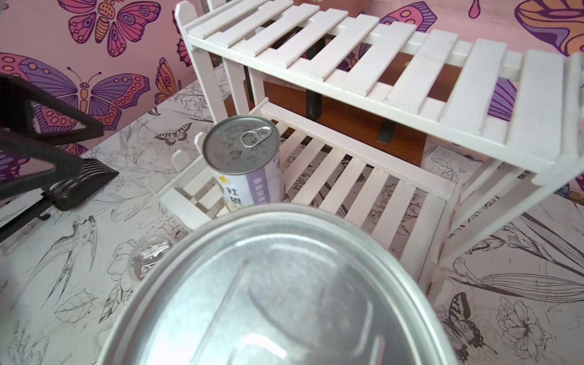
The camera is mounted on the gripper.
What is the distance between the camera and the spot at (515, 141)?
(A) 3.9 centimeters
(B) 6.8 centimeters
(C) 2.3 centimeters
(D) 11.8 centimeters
(D)
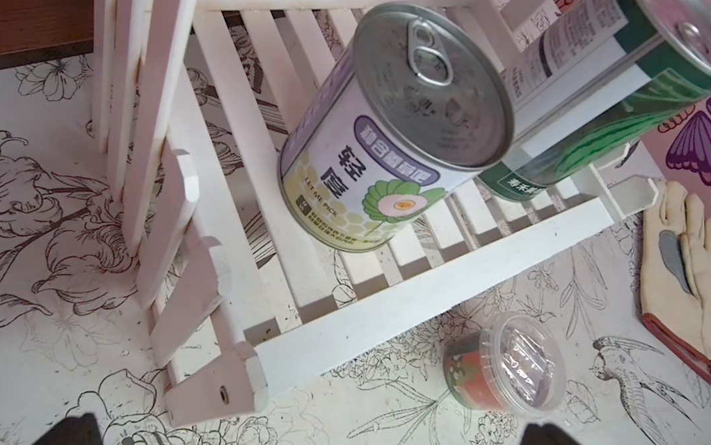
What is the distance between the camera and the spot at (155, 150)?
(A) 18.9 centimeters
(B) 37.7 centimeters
(A)
